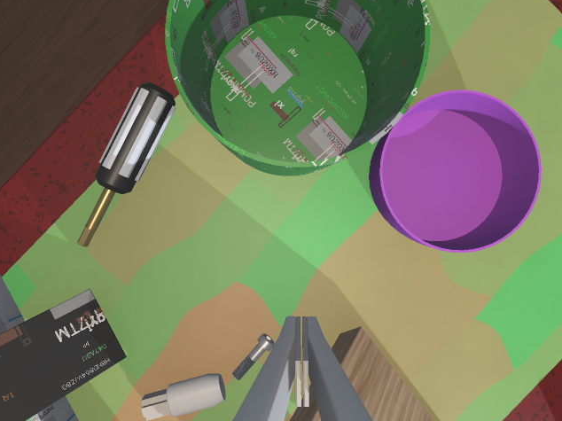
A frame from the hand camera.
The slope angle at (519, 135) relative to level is 89°.
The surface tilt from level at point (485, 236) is 87°.
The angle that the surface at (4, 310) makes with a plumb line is 0°.
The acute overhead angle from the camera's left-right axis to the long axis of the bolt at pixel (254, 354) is 49°.
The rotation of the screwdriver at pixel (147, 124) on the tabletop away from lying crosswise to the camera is 63°.
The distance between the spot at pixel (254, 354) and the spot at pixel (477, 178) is 6in.
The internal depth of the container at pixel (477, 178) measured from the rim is 1in.
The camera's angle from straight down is 2°.
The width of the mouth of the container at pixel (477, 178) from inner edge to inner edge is 3in.
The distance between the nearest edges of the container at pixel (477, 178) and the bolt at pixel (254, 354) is 4in.
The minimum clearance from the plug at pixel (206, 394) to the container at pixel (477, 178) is 5in.
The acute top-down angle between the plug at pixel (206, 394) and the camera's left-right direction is 15°.
